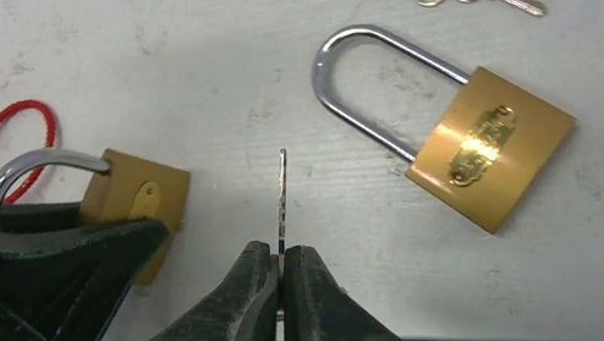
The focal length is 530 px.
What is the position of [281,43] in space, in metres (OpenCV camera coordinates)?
(-0.011, -0.066, 0.279)

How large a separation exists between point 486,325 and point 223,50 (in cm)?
19.2

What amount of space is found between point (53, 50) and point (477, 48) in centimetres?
26.2

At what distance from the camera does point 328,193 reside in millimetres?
261

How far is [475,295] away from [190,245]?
14.9 centimetres

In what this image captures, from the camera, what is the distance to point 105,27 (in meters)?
0.33

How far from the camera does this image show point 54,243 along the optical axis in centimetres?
22.0

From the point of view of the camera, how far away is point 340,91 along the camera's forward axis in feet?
0.87

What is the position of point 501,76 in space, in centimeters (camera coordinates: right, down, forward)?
(8.8, -4.1, 23.6)

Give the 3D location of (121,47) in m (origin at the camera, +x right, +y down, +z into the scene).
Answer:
(-0.109, -0.074, 0.320)

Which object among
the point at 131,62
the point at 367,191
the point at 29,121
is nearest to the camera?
the point at 367,191

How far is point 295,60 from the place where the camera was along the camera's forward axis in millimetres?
275

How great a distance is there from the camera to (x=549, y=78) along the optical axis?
0.749 ft

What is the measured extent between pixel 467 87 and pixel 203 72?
0.472 ft

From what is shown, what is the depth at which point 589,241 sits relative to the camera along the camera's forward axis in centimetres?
21.6

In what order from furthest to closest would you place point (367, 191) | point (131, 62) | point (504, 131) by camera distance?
1. point (131, 62)
2. point (367, 191)
3. point (504, 131)

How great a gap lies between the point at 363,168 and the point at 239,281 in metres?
0.15

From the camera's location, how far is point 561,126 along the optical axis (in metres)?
0.21

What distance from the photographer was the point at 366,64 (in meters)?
0.26

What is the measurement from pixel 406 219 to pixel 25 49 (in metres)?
0.28

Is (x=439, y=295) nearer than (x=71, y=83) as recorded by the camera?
Yes

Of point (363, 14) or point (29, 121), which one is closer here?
point (363, 14)

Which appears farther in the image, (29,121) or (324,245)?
(29,121)
